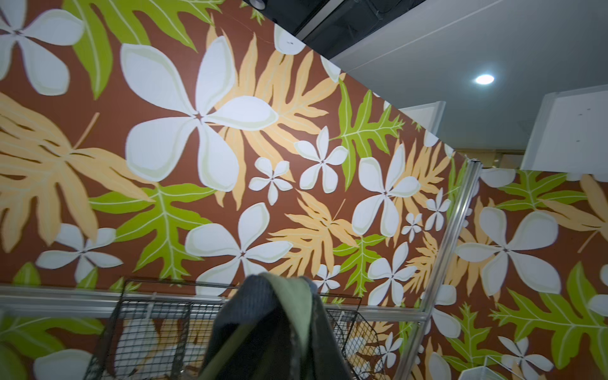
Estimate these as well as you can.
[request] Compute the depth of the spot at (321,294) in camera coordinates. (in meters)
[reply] About 0.582 meters
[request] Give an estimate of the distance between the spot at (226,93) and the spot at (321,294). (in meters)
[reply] About 0.512 meters
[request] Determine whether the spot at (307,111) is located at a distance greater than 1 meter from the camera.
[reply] Nope
